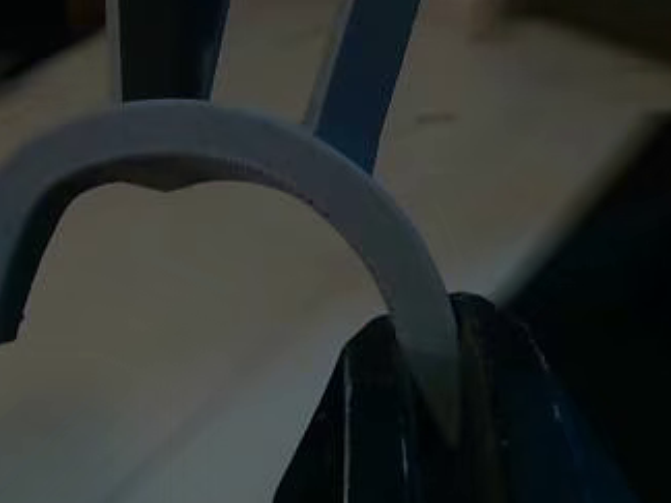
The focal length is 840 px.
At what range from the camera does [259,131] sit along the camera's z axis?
8.6 cm

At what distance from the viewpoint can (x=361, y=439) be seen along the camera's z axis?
0.076 m

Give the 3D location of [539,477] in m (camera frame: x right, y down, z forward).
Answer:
(0.017, 0.019, 0.071)

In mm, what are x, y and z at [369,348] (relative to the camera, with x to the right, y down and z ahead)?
(4, 10, 89)

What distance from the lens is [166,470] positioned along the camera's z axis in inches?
37.18

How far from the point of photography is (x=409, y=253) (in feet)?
0.294

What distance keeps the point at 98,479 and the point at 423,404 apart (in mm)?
925

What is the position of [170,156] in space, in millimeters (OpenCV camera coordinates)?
(-17, -10, 87)

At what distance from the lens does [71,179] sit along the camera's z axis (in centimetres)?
9.0

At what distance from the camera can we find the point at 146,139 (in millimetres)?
86

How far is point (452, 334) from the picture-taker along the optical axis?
89 millimetres

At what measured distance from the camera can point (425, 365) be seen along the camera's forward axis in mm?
89

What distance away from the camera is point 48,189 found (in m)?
0.089
